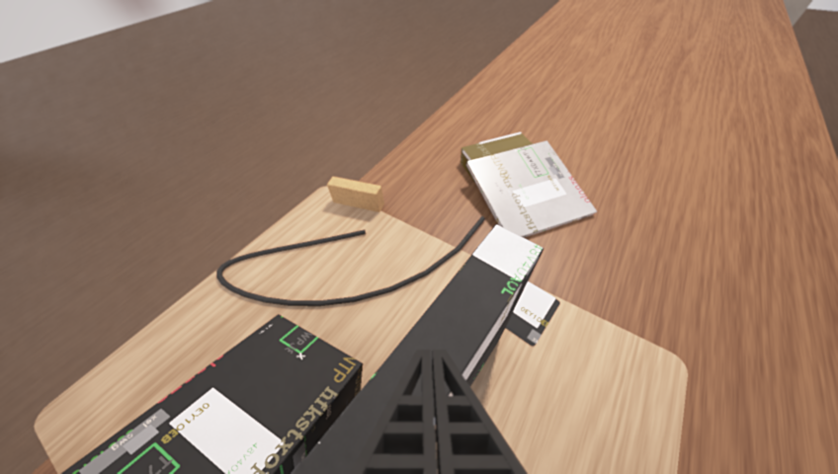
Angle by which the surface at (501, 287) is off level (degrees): 0
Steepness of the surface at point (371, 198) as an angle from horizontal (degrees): 89
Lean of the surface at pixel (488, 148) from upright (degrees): 90
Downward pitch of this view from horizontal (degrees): 51
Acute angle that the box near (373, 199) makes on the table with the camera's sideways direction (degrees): 18
